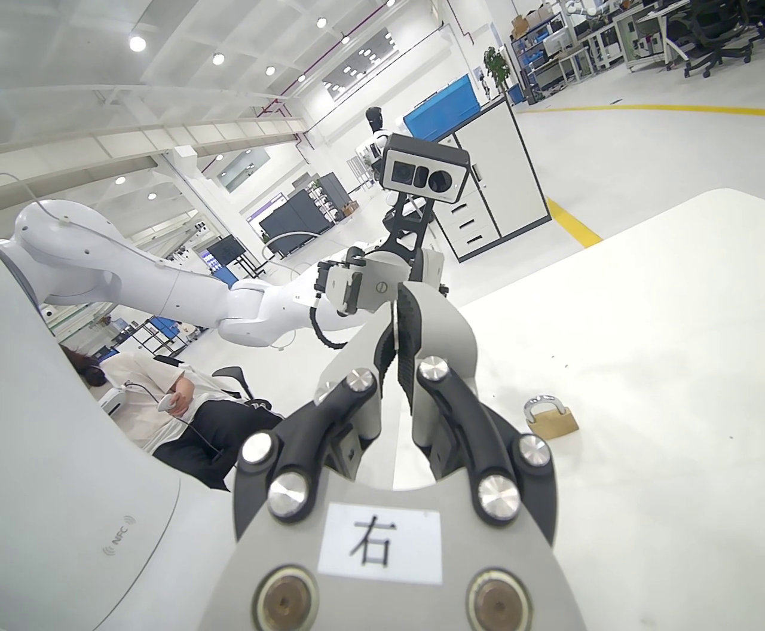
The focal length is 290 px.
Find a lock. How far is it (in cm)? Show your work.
Pixel: (551, 417)
Edges: (529, 427), (568, 407)
Apparent span = √((568 - 529)² + (427 - 407)²) = 44 px
Physical span ≈ 4.5 cm
Depth = focal length · physical span / apparent span = 290 · 4.5 / 44 = 29.7 cm
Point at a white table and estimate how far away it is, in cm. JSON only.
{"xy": [658, 336], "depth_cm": 30.5}
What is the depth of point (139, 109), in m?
4.173
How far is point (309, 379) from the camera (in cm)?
249.7
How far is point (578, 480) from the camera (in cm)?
24.8
